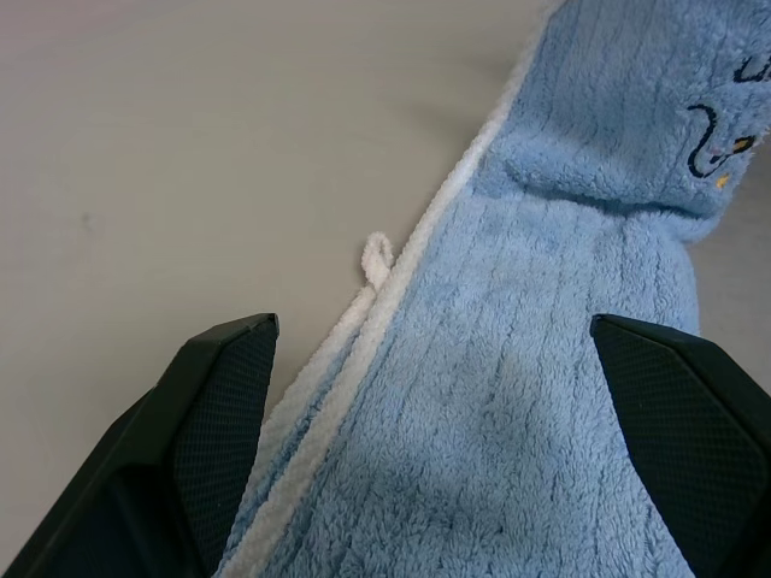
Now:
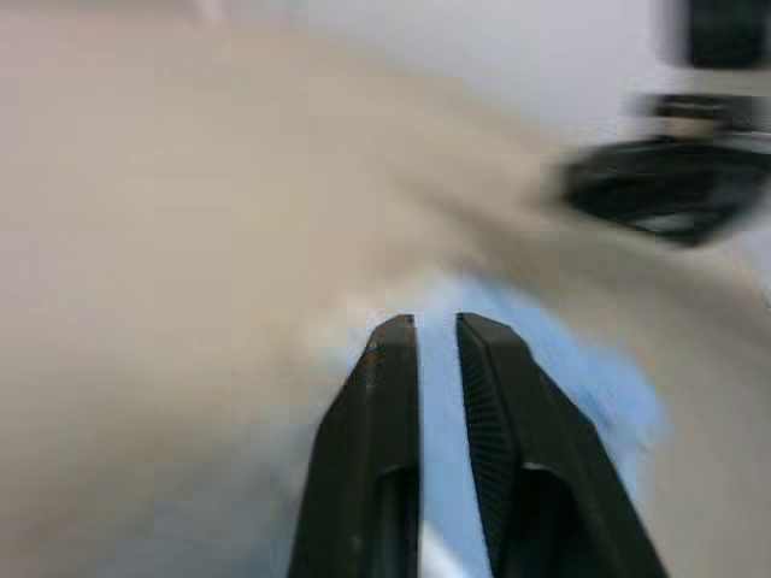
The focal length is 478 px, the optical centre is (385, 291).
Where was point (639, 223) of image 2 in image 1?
moved
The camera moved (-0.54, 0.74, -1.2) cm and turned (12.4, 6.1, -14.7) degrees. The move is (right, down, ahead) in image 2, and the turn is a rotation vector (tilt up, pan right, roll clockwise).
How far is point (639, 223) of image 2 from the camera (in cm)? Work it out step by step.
In image 1: it moved, so can't triangulate
Depth by eye ≈ 18.7 cm
